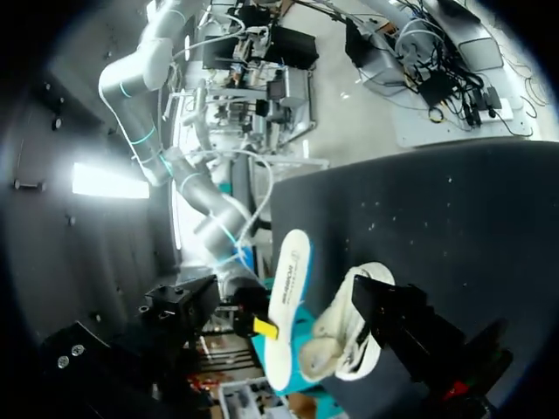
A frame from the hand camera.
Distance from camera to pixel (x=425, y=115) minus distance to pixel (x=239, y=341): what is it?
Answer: -8.7 feet
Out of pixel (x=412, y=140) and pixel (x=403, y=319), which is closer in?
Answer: Pixel (x=403, y=319)
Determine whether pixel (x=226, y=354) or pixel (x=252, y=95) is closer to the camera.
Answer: Pixel (x=252, y=95)
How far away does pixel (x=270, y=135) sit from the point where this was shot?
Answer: 9.7 feet
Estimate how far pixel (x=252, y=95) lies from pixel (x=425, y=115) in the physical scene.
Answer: 5.9 feet
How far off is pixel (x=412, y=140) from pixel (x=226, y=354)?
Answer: 13.2 feet
